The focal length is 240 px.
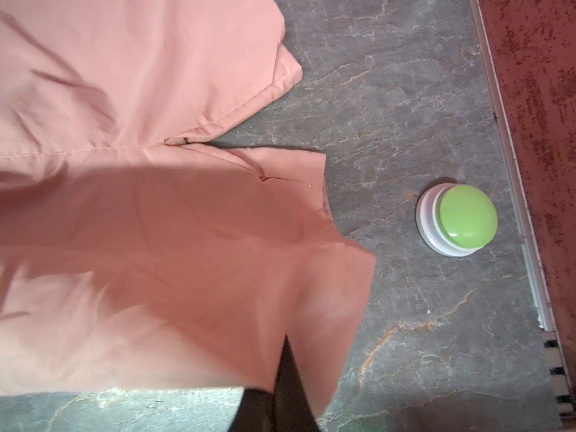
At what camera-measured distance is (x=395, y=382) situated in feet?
0.95

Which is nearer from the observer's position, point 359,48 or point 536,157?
point 359,48

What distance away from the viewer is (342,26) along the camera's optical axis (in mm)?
364

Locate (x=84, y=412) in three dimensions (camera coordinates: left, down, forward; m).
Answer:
(0.212, 0.191, 0.240)

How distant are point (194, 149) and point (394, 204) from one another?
0.850 ft

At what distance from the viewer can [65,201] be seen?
23.7 cm

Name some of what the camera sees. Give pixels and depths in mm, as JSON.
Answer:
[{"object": "green button", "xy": [467, 217], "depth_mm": 297}]

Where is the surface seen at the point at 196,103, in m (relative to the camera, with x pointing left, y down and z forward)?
(0.111, -0.127, 0.280)

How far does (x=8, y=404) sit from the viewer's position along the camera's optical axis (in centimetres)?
23.2

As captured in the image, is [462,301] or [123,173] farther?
[462,301]

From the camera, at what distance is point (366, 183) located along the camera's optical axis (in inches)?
12.89

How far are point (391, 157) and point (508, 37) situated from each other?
31.5 centimetres

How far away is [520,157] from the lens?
16.34 inches

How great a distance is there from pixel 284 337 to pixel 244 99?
27.9cm

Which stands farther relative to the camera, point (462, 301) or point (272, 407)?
point (462, 301)

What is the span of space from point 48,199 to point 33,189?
2.0 centimetres

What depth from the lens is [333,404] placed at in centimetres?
27.8

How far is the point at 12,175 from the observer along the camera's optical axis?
0.23 metres
